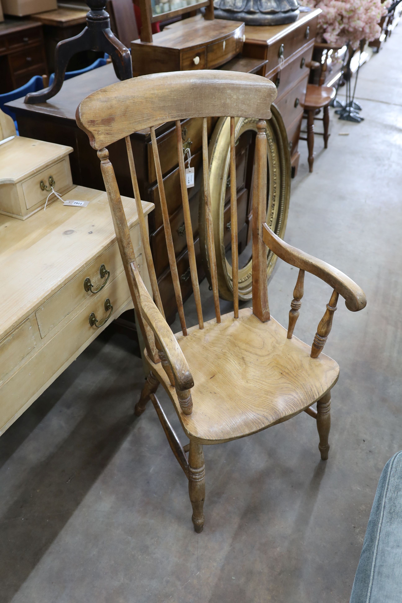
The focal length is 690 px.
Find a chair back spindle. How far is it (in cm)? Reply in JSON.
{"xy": [169, 232], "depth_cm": 197.7}
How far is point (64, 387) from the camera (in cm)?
252.6
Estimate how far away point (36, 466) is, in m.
2.258
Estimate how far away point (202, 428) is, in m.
1.834
